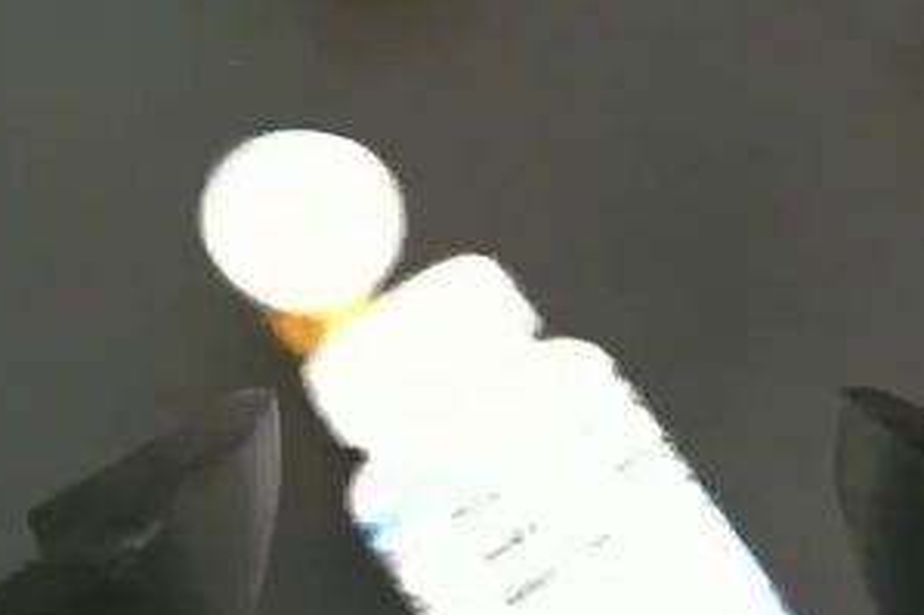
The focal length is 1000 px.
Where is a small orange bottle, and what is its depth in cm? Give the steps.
Location: (301, 230)
Edges: (199, 222), (406, 222)
Apparent span = 406 − 199 = 207 px
Physical span ≈ 3.0 cm
Distance from the camera = focal length × physical span ÷ apparent span = 1000 × 3.0 ÷ 207 = 14.5 cm
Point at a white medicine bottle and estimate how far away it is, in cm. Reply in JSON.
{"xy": [545, 530], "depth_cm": 15.0}
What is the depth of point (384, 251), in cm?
14.8
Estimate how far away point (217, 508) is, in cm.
8.4
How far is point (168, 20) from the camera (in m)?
0.219
